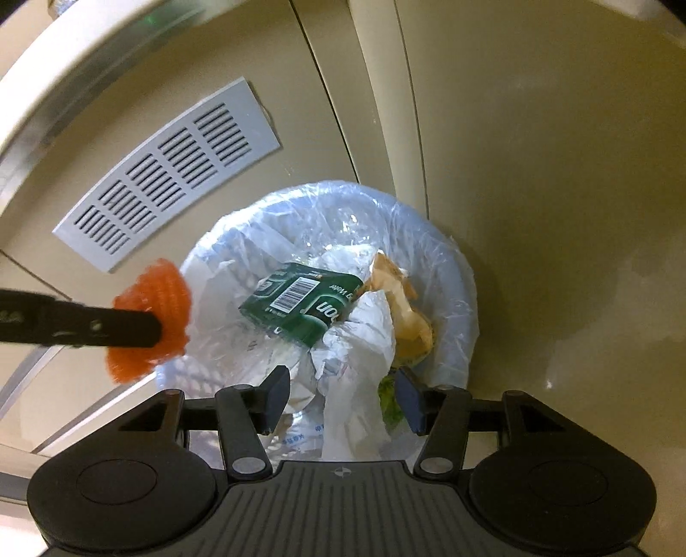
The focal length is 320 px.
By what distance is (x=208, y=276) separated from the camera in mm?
252

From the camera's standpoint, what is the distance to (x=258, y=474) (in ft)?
0.170

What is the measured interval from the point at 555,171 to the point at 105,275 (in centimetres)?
36.9

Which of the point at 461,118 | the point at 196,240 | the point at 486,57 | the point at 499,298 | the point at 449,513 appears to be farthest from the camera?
the point at 196,240

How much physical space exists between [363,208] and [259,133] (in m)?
0.107

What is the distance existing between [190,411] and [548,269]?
196 millimetres

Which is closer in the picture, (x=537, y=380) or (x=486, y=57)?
(x=486, y=57)

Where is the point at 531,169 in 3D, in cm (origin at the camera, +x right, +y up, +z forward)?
(10.5, 6.3, 13.0)

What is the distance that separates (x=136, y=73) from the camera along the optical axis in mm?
148

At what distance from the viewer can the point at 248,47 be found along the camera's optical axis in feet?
0.562

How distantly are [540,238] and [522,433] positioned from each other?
0.453 ft

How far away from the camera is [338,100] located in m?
0.238

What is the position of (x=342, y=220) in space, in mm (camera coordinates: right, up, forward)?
(13, 56, 247)

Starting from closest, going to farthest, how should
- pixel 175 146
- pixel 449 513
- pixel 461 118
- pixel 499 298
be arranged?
pixel 449 513 → pixel 461 118 → pixel 175 146 → pixel 499 298

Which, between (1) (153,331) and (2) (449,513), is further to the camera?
(1) (153,331)

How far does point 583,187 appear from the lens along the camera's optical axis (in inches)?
3.95

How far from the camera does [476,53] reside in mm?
109

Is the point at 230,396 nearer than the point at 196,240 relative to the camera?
Yes

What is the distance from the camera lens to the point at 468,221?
0.228 meters

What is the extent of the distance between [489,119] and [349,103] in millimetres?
146

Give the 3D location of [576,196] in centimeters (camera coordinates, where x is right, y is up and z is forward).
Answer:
(11.6, 4.4, 10.8)

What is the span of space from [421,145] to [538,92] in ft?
0.468

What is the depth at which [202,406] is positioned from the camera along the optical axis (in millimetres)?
81
